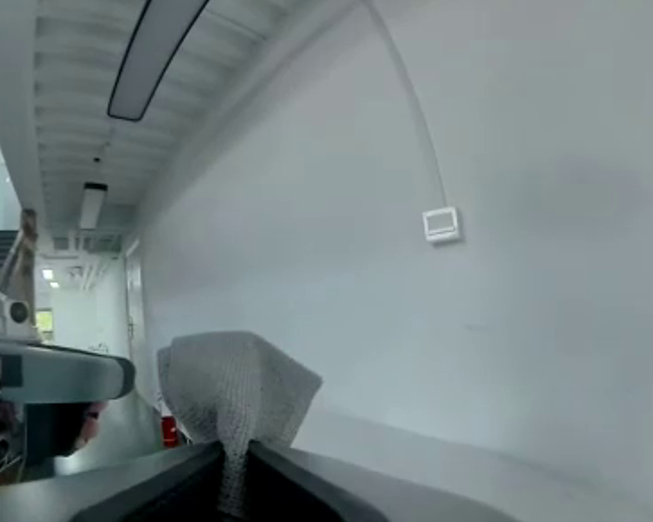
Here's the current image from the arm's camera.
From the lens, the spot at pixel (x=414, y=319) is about 74.4 cm away.
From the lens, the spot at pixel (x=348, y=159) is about 91.1 cm away.
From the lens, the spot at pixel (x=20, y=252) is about 138.3 cm away.
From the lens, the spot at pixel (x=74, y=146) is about 146.8 cm away.
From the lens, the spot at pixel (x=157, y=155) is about 195.4 cm away.
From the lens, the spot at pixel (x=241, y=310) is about 123.9 cm away.
